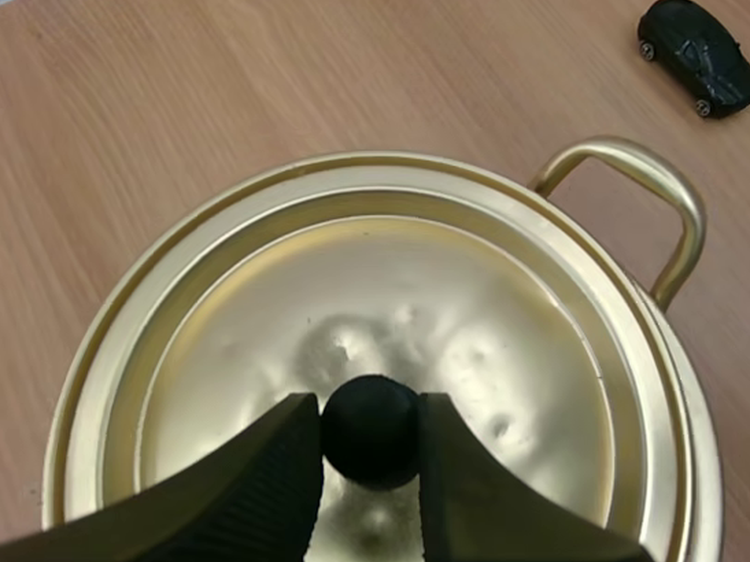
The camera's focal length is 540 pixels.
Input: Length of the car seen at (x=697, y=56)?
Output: The longest side of the car seen at (x=697, y=56) is approximately 6.7 centimetres.
